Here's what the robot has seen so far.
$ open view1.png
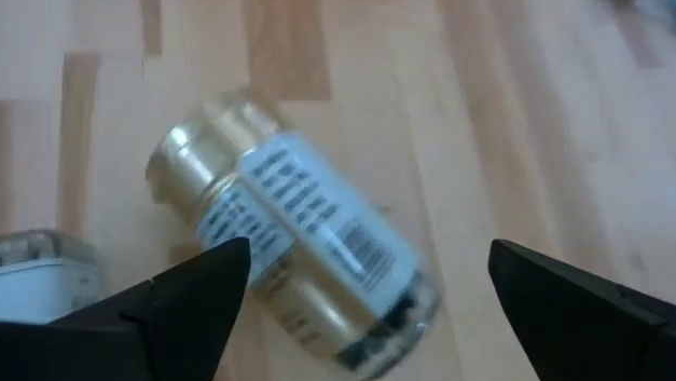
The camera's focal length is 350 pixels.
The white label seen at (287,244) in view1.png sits 5 inches from the camera.
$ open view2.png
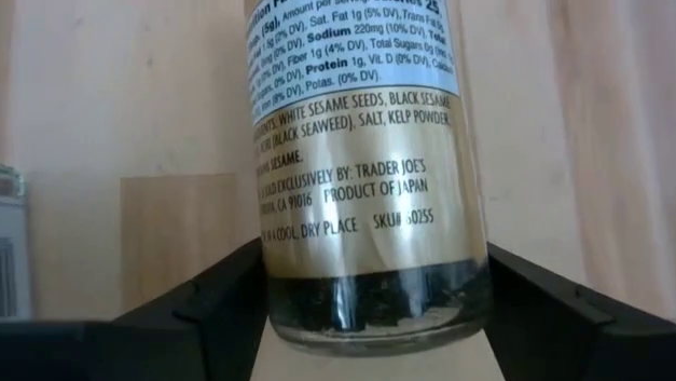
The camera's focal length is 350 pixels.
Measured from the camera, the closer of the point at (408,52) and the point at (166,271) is the point at (408,52).
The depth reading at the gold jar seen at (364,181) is 3 inches.
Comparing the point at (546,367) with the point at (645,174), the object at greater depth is the point at (645,174).
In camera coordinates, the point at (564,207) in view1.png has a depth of 9 inches.
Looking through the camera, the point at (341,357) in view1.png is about 5 inches away.
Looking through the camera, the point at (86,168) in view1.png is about 6 inches away.
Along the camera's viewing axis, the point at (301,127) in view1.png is 8 inches out.
